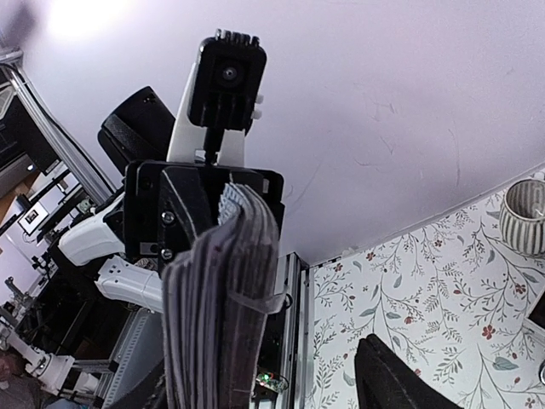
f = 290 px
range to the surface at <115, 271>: 40.0 cm
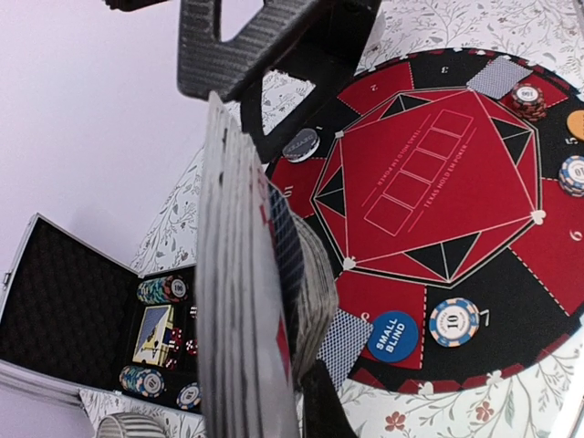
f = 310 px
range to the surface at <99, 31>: 44.4 cm
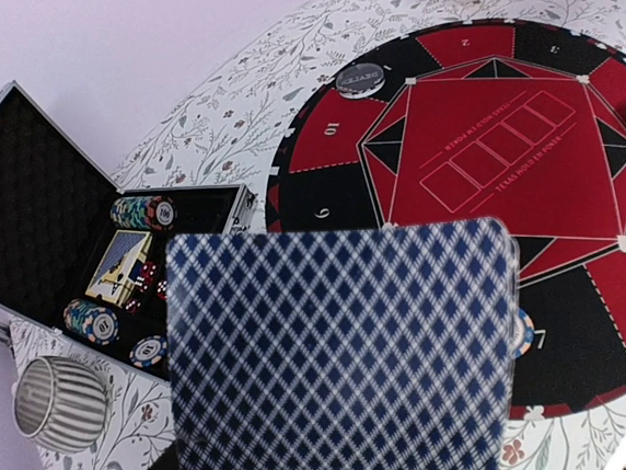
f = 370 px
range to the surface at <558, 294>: 23.2 cm
